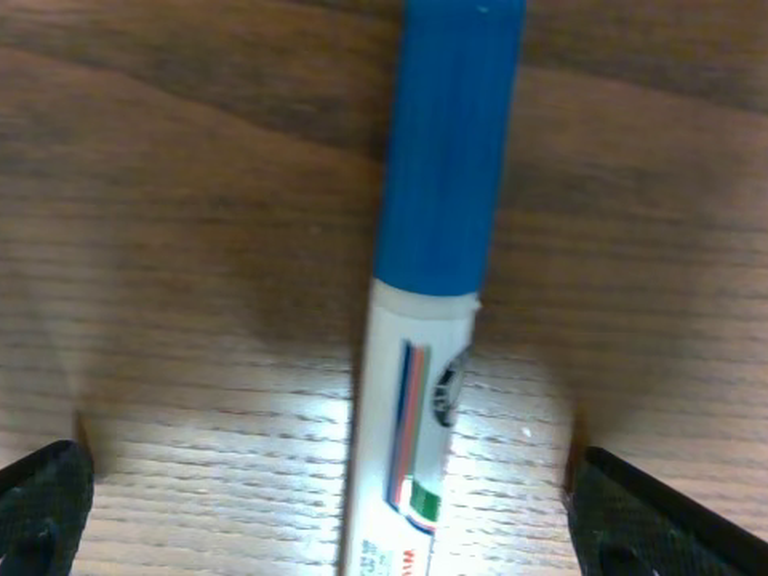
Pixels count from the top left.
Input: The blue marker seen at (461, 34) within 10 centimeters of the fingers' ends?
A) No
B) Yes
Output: B) Yes
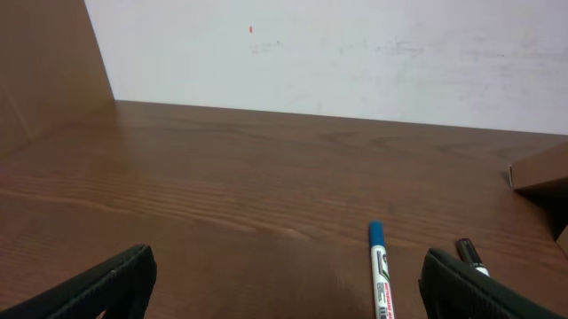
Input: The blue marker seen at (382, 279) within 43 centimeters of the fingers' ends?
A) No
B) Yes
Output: B) Yes
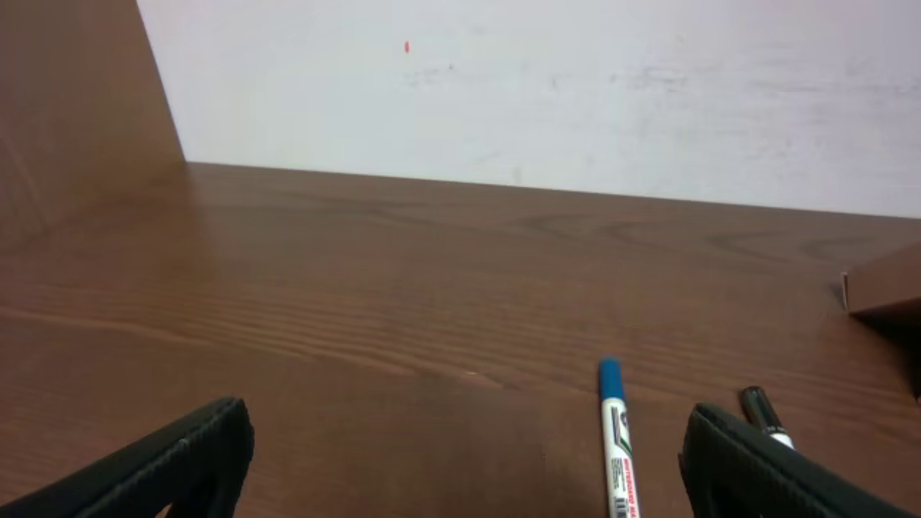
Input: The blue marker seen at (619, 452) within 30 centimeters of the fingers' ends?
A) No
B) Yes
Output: B) Yes
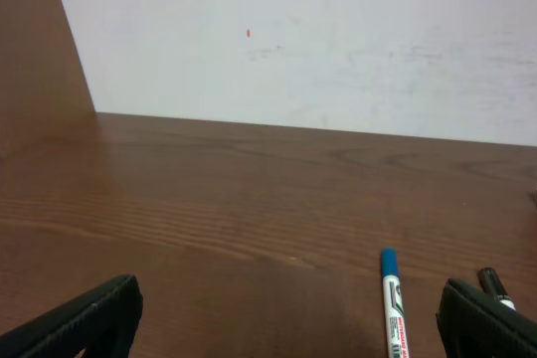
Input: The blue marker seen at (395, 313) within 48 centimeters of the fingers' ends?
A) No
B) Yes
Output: B) Yes
